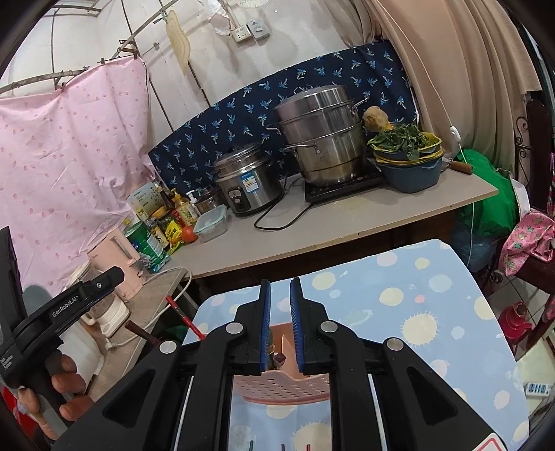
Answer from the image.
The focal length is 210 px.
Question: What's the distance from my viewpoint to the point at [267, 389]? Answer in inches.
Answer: The depth is 9.0 inches.

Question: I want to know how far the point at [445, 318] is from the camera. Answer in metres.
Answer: Around 0.258 metres.

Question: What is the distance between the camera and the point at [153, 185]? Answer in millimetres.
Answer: Depth: 1122 millimetres.

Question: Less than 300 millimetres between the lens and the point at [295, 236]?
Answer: no

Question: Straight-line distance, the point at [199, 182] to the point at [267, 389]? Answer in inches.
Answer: 46.0 inches

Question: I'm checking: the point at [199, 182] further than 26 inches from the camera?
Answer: yes

